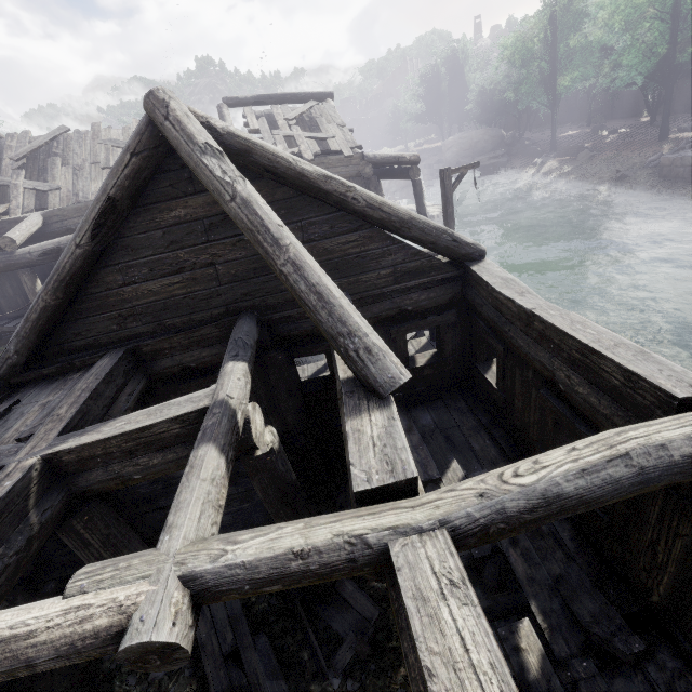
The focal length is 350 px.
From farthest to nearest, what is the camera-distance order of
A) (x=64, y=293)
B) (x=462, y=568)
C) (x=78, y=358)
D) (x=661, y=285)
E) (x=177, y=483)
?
(x=661, y=285)
(x=177, y=483)
(x=78, y=358)
(x=64, y=293)
(x=462, y=568)

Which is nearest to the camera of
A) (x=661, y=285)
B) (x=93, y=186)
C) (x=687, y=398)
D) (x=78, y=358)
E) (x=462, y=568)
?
(x=462, y=568)

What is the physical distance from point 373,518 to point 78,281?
5.74 metres

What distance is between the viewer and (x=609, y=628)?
376cm

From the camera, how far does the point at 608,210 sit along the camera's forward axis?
21578 millimetres

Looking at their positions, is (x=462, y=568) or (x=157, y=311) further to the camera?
(x=157, y=311)

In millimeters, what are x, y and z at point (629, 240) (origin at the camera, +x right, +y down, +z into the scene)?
(14804, -5499, 18047)

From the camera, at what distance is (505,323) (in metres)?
5.15

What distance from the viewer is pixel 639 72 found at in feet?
81.1

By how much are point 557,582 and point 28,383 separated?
28.8 ft

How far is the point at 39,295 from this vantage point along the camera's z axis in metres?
5.40

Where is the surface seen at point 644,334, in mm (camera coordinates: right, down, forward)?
(10463, -397, 12109)

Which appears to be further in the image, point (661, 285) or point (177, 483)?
point (661, 285)

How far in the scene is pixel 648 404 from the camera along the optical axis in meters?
2.94

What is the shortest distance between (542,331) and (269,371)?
463 centimetres

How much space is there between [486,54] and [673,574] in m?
63.1

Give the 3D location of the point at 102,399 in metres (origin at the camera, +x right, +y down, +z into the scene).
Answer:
(-3.57, 0.78, 5.07)

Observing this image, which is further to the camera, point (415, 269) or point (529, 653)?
point (415, 269)

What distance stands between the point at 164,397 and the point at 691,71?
1954 inches

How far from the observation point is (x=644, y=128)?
103ft

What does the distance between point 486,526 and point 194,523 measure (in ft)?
6.89

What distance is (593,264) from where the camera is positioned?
17125 mm

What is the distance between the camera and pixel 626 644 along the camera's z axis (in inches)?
141
